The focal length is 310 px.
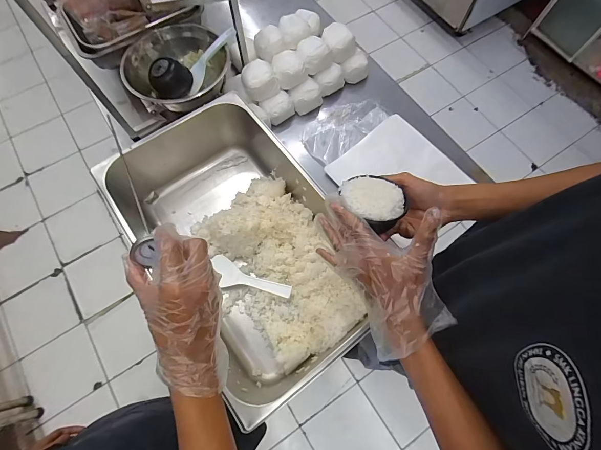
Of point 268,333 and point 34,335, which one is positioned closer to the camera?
point 268,333

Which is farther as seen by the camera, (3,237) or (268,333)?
(3,237)

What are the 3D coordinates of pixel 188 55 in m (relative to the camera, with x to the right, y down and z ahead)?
(-0.278, -0.419, 0.756)

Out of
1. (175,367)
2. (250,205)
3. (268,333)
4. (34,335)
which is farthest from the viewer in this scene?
(34,335)

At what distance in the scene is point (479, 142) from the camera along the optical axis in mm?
1775

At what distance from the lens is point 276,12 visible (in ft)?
3.187

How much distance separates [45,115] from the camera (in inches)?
74.55

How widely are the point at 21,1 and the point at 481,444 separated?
829 mm

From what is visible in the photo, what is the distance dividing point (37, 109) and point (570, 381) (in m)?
2.575

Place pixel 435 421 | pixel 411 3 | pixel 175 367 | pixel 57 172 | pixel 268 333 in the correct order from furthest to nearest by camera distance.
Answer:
pixel 411 3 → pixel 57 172 → pixel 268 333 → pixel 435 421 → pixel 175 367

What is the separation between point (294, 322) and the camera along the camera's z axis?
60.6 cm

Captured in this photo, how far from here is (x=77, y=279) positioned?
147.9 cm

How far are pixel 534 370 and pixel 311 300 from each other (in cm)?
38.2

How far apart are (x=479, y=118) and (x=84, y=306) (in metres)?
2.352

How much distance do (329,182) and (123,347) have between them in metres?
1.313

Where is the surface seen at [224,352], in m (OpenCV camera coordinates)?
(-0.090, 0.152, 0.363)

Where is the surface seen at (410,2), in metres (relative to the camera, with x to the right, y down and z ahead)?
(0.764, -1.551, 2.129)

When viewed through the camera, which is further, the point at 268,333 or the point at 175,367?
the point at 268,333

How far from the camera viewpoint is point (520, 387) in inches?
10.30

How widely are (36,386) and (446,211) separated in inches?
72.20

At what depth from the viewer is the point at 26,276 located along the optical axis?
5.031ft

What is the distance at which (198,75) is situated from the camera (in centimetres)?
73.9

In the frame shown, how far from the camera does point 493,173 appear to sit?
172.8cm
